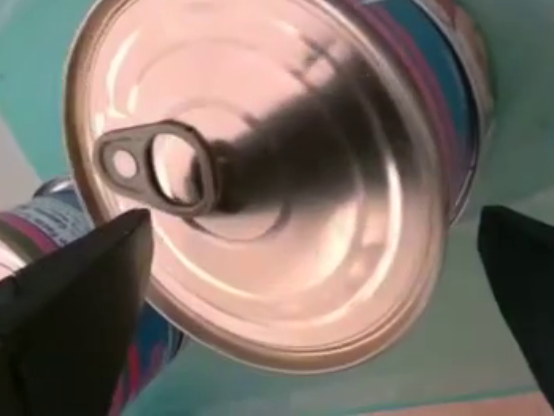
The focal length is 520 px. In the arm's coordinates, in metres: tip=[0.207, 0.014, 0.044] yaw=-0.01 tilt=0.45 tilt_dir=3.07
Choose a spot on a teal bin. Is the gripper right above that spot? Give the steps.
Teal bin: pixel (551, 67)
Spot straight below the gripper: (388, 139)
Gap right in the picture ≈ 0.042 m
Gap up in the picture ≈ 0.026 m
Picture right, in the arm's axes = (cos(yaw), sin(yaw)) = (cos(-0.01), sin(-0.01)) = (1.000, -0.010)
Picture up, in the arm's axes = (-sin(yaw), cos(yaw)) = (0.010, 1.000)
Move = gap right × picture right + gap up × picture up = 0.042 × (1.000, -0.010) + 0.026 × (0.010, 1.000) = (0.042, 0.026) m
New position = tip + move = (0.207, 0.014) + (0.042, 0.026) = (0.249, 0.040) m
Distance to move = √(0.042² + 0.026²) = 0.049 m
Lined up (within 0.02 m)? 0.049 ≥ 0.02, so no
